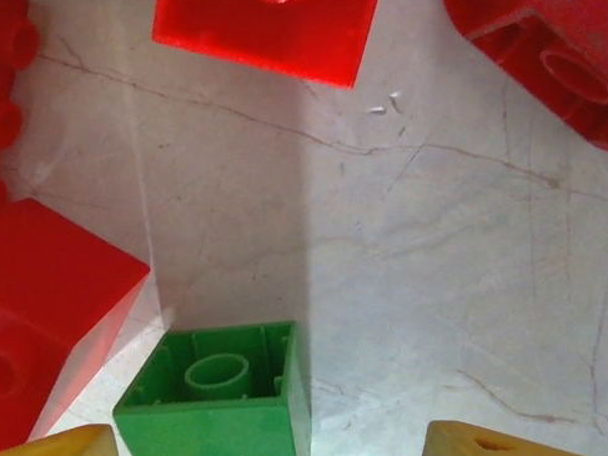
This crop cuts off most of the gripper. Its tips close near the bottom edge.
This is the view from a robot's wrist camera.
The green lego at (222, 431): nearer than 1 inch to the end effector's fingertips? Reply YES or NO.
YES.
